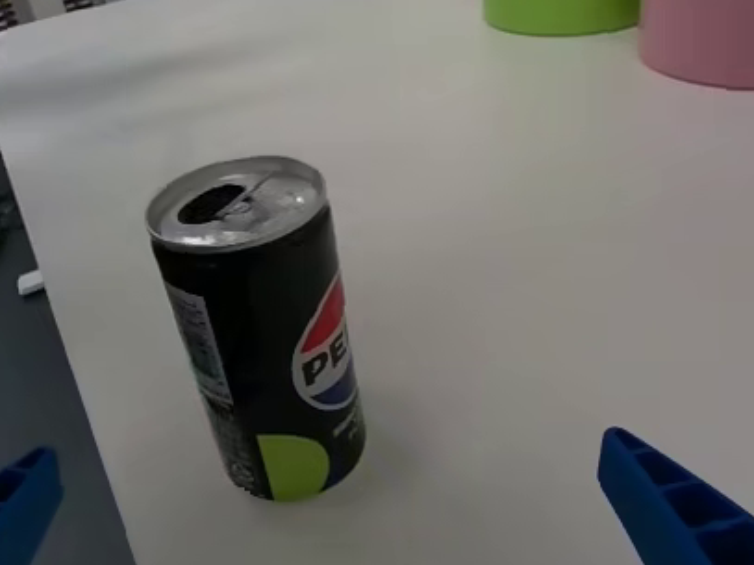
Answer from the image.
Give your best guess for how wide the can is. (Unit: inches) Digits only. 2
